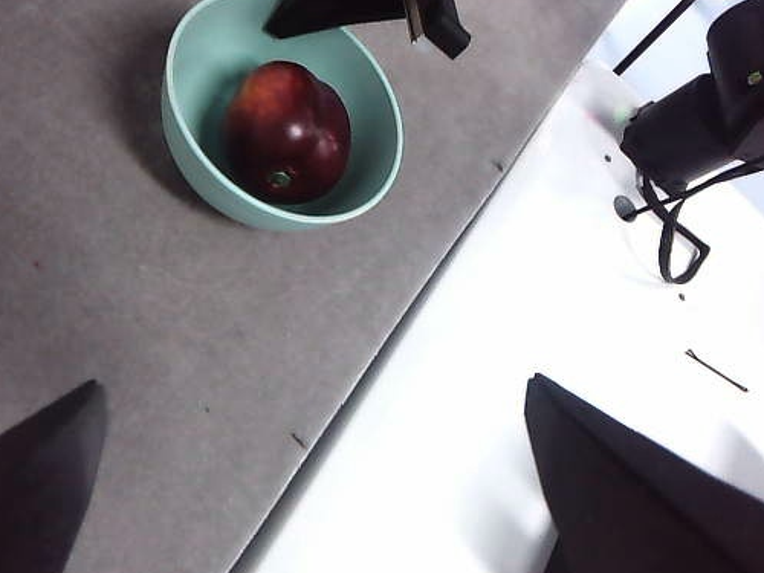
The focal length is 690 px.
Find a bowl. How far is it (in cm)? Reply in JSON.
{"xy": [220, 42], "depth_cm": 34.0}
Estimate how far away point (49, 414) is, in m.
0.106
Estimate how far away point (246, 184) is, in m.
0.329
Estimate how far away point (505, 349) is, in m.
0.394
